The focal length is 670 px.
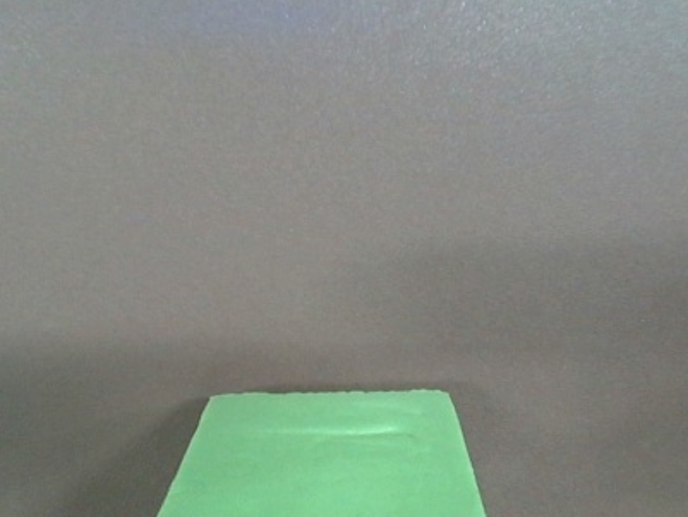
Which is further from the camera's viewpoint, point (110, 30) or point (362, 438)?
point (110, 30)

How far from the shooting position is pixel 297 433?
0.478 feet

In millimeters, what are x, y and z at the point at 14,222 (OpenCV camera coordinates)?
(-84, -9, 174)

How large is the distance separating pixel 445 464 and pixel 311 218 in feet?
0.245

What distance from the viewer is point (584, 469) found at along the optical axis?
0.632 feet

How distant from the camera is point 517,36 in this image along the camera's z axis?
17.4 cm

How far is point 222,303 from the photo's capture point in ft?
0.586

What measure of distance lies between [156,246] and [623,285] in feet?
0.423

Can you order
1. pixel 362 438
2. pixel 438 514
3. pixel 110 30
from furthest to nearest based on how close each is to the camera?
pixel 110 30 > pixel 362 438 > pixel 438 514

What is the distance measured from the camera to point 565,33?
175 millimetres

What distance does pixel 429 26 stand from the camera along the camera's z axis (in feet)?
0.566

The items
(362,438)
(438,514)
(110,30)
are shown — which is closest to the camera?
(438,514)

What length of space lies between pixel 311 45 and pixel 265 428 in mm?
94

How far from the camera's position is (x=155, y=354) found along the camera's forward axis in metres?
0.180

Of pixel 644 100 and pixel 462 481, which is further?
pixel 644 100

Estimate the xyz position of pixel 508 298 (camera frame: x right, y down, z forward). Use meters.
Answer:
(0.046, 0.011, 0.184)

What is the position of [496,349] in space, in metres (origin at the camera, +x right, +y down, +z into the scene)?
(0.043, 0.026, 0.185)

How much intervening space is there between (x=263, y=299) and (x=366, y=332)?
2.9 cm

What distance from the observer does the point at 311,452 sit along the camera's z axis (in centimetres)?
13.7

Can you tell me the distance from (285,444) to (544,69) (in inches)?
4.56

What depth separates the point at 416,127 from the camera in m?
0.175

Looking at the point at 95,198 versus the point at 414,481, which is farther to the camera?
the point at 95,198

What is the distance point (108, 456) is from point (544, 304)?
129mm
